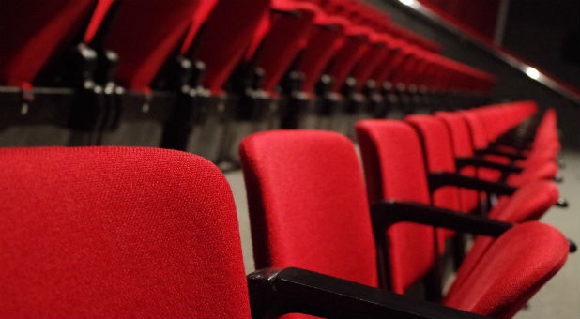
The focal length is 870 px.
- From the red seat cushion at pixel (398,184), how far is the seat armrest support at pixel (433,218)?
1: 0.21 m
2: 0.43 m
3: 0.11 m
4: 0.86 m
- 1
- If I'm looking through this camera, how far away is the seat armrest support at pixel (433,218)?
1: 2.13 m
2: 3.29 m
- 1
